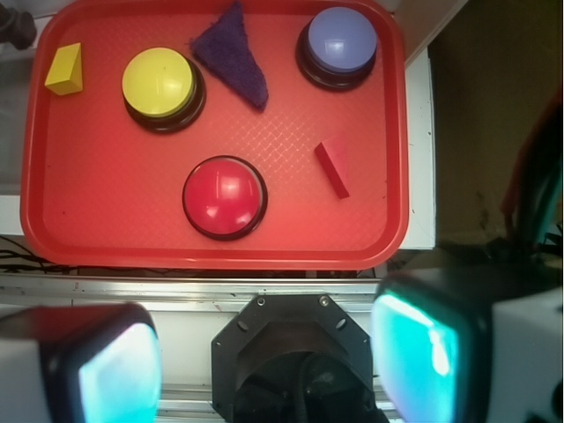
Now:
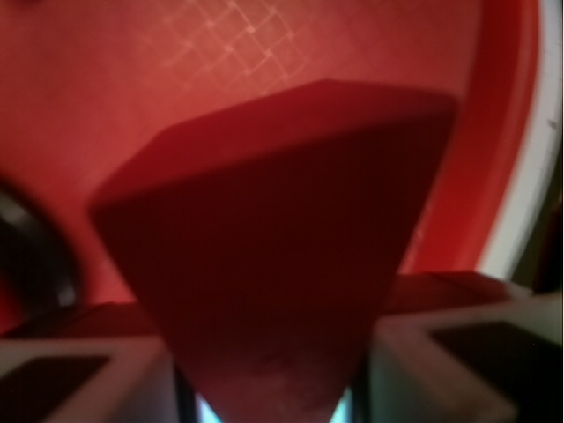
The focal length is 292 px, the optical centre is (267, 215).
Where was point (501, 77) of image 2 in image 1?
[394, 124]
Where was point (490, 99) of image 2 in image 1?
[393, 131]
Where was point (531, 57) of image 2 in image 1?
[402, 116]
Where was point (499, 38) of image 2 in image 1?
[391, 114]
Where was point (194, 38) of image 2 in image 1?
[303, 127]
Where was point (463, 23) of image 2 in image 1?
[378, 112]
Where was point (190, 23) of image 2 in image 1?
[301, 124]
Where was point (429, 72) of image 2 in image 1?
[371, 128]
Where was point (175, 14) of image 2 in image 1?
[297, 122]
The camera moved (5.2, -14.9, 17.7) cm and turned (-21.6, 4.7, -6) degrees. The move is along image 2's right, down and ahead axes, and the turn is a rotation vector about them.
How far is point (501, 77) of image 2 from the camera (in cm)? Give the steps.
In image 1: (394, 124)
Lens distortion: too large to triangulate
Depth: about 8.8 cm
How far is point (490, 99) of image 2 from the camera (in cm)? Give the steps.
In image 1: (393, 131)
Lens distortion: too large to triangulate
Depth: about 9.2 cm
